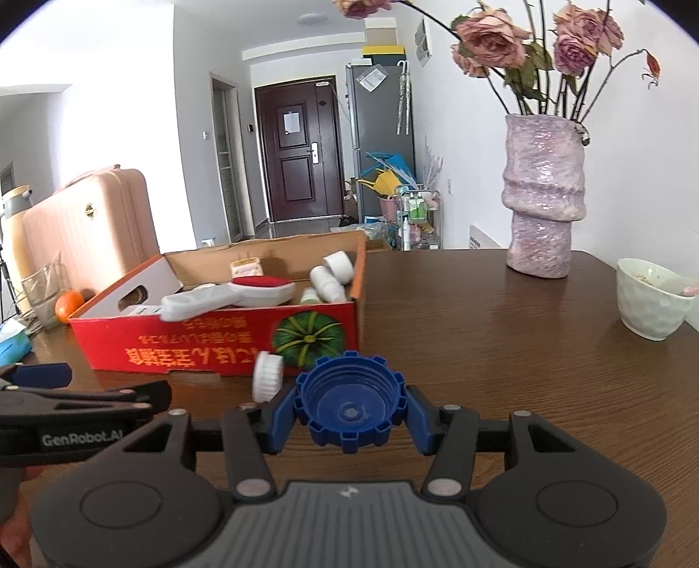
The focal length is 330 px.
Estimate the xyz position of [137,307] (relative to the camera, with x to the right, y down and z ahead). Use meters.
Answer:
(-0.264, -0.010, 0.341)

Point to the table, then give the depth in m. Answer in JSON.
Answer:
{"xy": [481, 332], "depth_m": 0.324}

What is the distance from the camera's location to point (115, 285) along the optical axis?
0.360 metres

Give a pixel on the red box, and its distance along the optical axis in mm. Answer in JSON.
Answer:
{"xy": [210, 337], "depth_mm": 263}

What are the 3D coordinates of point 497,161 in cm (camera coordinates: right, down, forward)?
(54.4, -57.1, 101.7)

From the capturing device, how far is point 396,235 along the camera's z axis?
2310mm

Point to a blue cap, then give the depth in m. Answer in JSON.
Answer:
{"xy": [350, 404], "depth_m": 0.143}

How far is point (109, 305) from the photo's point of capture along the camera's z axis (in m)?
0.340

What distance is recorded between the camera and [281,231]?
166.74 inches

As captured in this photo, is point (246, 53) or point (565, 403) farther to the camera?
point (246, 53)

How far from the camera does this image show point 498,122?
3.047 ft

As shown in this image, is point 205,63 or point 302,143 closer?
point 205,63

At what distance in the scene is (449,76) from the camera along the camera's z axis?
4.365ft

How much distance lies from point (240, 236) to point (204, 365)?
13.108 ft

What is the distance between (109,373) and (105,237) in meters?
0.287

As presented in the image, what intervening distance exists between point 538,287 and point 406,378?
11.05 inches

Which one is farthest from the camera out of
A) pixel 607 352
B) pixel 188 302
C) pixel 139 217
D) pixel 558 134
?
pixel 139 217

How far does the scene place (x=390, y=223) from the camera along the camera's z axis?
250.7 cm

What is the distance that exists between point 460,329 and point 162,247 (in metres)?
3.062

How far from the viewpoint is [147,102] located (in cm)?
198.8
